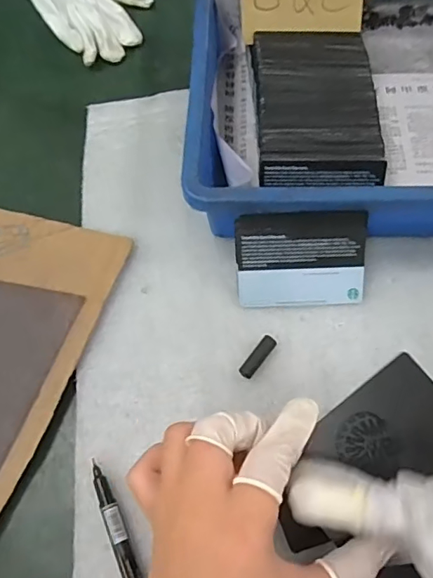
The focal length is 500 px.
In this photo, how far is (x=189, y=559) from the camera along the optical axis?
19.6cm

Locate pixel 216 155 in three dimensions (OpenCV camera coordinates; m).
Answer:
(0.001, -0.100, 0.385)

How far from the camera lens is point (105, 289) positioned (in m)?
0.358

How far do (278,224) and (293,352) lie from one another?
0.085 metres

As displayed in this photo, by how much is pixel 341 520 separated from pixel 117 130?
0.355 meters

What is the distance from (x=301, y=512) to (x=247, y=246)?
17.9 cm

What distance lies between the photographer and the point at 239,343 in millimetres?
334

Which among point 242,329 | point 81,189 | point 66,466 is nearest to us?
point 66,466

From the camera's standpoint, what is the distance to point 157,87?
45.4 cm

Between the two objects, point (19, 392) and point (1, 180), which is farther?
point (1, 180)

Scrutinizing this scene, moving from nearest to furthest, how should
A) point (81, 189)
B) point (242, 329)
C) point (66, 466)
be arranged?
1. point (66, 466)
2. point (242, 329)
3. point (81, 189)

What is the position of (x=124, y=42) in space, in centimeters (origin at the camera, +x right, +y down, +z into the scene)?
(-8.4, -22.6, 47.8)

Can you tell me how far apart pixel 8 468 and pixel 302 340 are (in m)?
0.197

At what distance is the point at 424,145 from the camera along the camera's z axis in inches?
15.67

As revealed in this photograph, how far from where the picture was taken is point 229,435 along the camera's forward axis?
0.220 meters

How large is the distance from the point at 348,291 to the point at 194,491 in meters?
0.186

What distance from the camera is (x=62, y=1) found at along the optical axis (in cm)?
48.7

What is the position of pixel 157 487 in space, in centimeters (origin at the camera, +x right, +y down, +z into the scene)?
(-2.7, 9.1, 22.6)

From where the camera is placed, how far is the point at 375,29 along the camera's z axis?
1.494ft

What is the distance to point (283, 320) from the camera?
33.9 cm

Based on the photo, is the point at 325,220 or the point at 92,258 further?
the point at 92,258

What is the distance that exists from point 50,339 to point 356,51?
12.15 inches

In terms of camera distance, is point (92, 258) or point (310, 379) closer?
point (310, 379)
